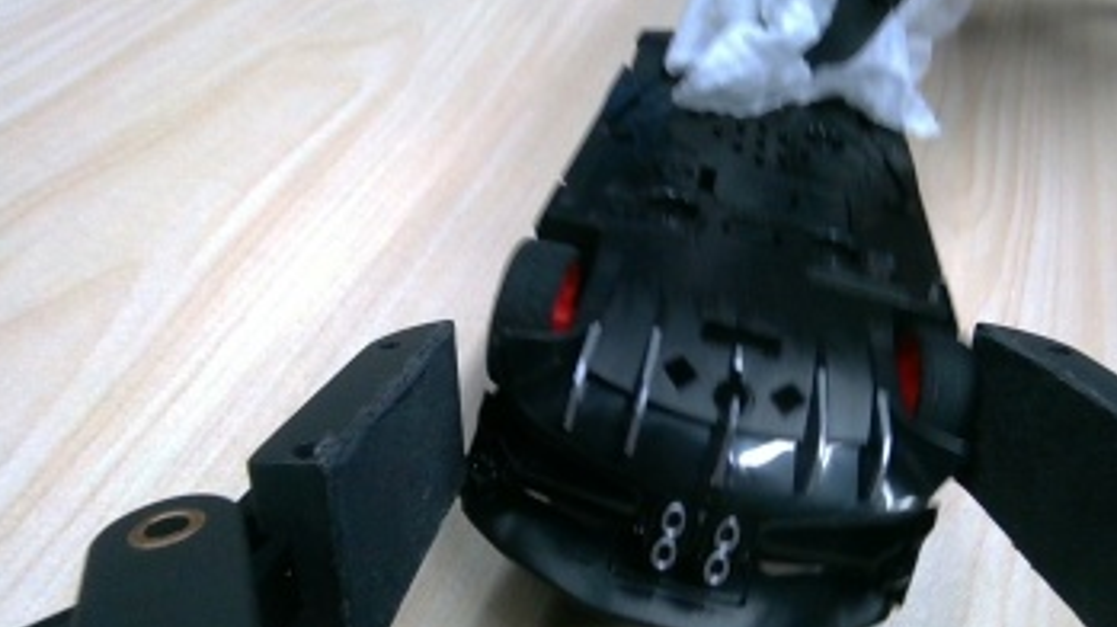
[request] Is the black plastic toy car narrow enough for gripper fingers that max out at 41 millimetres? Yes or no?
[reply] no
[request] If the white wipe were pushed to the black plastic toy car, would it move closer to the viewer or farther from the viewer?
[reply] closer
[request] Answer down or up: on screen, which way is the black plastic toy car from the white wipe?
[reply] down
